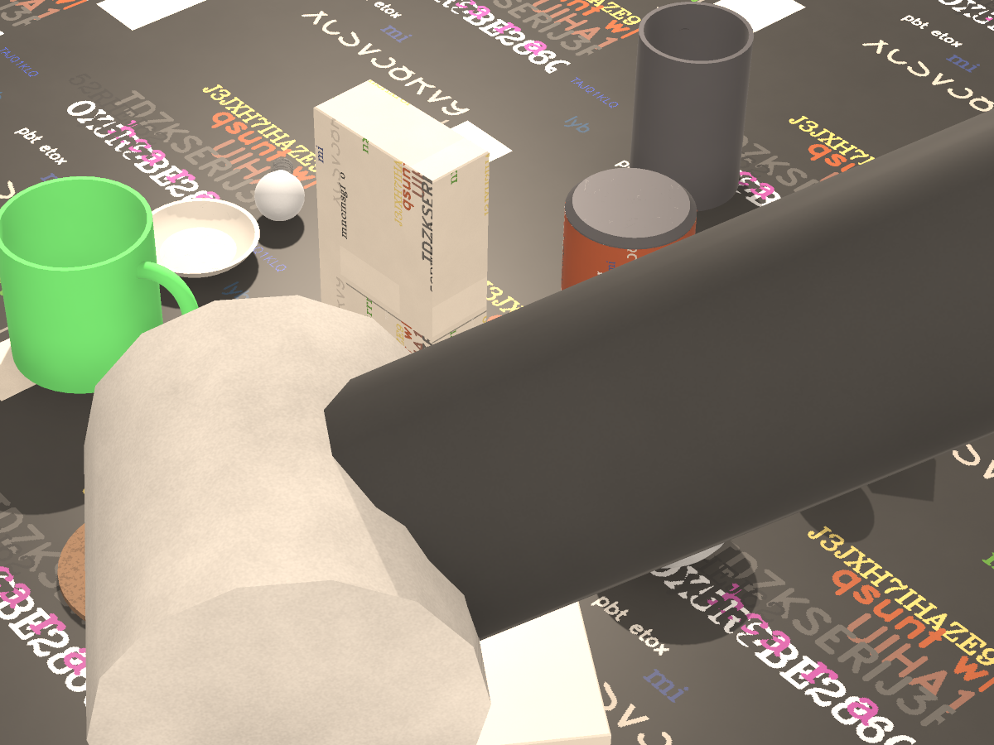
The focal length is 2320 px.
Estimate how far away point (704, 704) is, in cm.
116.2
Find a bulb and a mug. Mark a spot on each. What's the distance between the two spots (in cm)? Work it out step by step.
Bulb: at (279, 192), depth ≈ 143.9 cm
Mug: at (692, 98), depth ≈ 142.0 cm
Gap in the image plane ≈ 26.1 cm
Depth gap = 143.9 - 142.0 = 1.9 cm
Distance = √(gap in the image plane² + depth gap²) = √(26.1² + 1.9²) = 26.2 cm
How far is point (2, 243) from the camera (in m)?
1.292
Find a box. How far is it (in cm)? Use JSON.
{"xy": [400, 216], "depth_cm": 122.6}
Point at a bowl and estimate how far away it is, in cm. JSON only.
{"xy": [203, 236], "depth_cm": 144.1}
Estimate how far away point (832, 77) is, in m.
1.597
